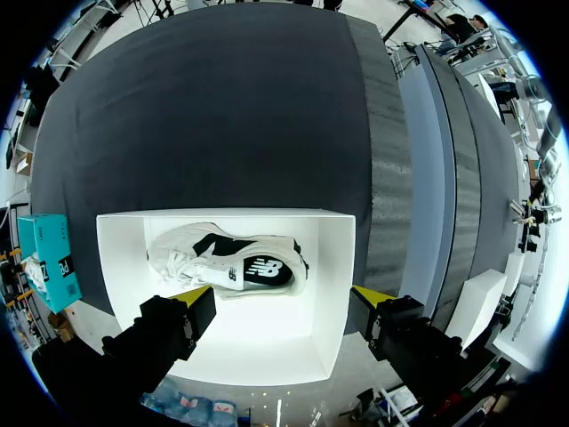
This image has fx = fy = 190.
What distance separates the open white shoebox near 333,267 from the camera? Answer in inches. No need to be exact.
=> It's 11 in away.
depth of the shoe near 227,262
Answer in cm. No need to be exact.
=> About 26 cm.
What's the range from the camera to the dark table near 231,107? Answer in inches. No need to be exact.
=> About 13 in from the camera.
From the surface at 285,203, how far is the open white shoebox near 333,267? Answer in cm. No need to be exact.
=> They're about 14 cm apart.
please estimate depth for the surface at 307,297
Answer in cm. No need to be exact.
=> About 37 cm.
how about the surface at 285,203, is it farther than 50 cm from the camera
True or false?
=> false
